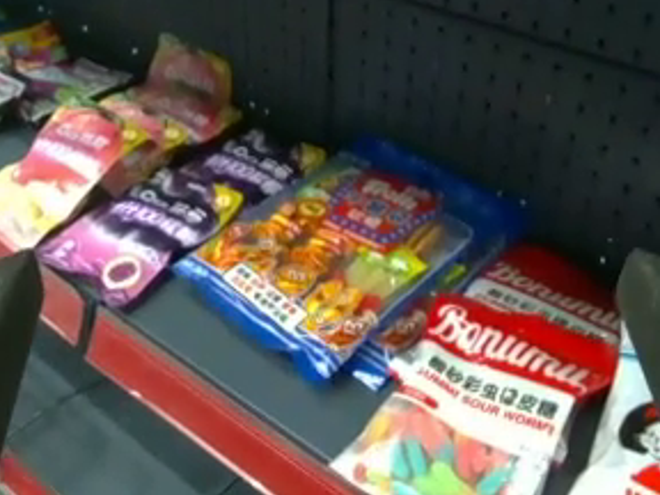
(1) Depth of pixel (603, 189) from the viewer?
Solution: About 60.4 cm.
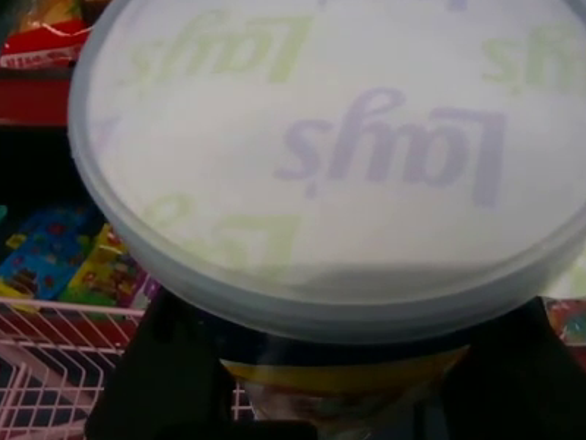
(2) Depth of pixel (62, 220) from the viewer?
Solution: About 83.0 cm.
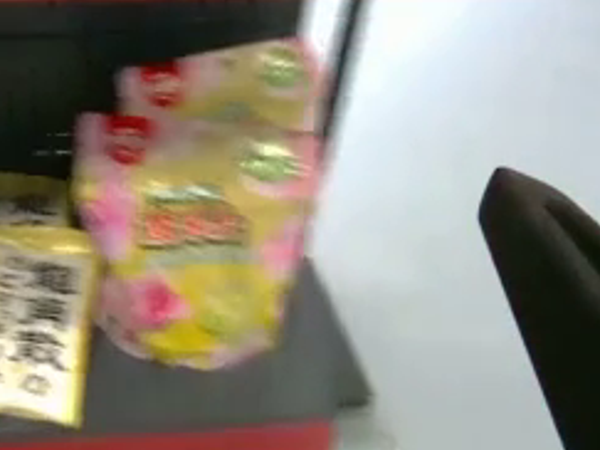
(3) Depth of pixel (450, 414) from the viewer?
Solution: About 134.3 cm.
